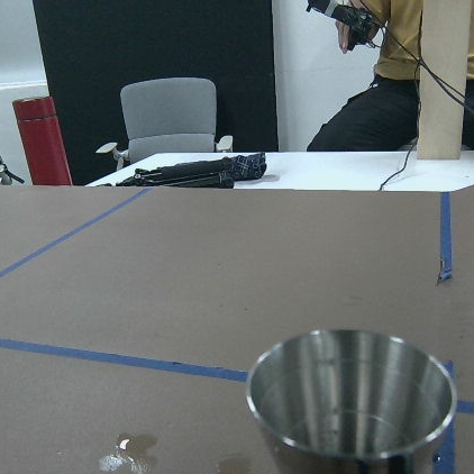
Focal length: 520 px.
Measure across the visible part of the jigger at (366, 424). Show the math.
Actual size ≈ 4.4 cm
Endpoints: (277, 466), (453, 385)
Size in the image = √((453 − 277)² + (466 − 385)²) = 194 px
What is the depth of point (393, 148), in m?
1.466
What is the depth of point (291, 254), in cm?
49.6
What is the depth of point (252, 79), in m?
2.362
